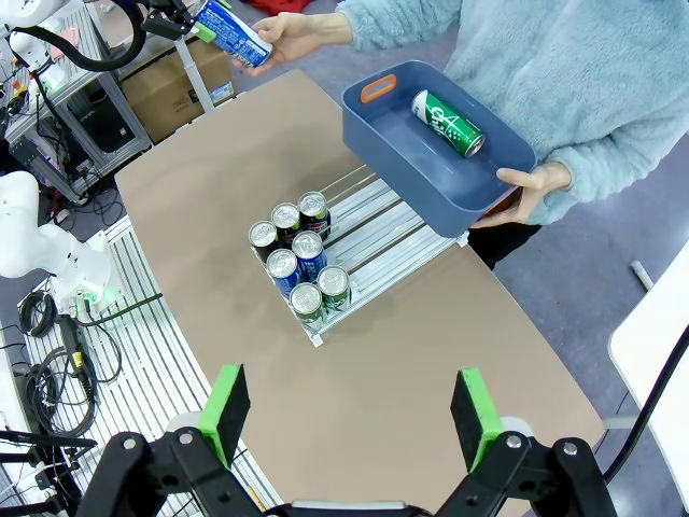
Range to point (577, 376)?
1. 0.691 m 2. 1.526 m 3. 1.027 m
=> 2. 1.526 m
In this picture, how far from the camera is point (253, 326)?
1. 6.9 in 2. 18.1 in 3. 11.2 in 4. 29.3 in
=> 4. 29.3 in
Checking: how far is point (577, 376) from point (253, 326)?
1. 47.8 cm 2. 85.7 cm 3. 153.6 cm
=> 3. 153.6 cm
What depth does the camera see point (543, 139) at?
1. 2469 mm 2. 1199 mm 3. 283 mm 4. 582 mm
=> 4. 582 mm
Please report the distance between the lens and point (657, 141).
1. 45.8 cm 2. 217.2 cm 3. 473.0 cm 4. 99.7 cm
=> 1. 45.8 cm
